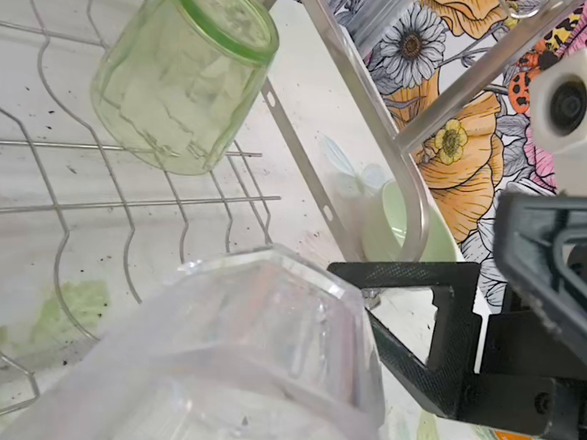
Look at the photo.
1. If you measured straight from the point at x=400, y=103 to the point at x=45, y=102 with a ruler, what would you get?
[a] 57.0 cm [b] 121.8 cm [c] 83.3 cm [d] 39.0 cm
[a]
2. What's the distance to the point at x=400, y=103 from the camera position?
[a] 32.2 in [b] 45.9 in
[a]
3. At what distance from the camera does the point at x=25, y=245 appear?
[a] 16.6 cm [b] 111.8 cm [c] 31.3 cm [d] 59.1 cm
[c]
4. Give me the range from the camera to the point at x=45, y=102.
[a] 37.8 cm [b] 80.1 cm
[a]
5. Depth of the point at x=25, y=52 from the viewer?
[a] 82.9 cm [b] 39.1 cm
[b]
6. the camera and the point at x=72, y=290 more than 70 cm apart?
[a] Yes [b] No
[b]
